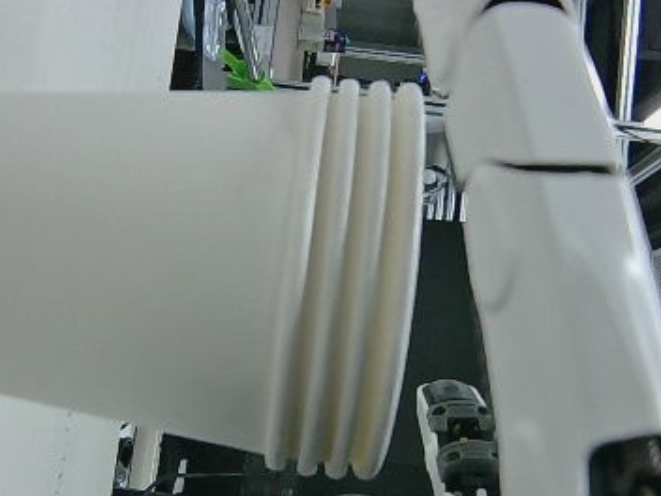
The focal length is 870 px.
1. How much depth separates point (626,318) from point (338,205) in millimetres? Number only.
53
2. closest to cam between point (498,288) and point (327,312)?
point (498,288)
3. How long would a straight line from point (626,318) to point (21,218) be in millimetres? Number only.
100
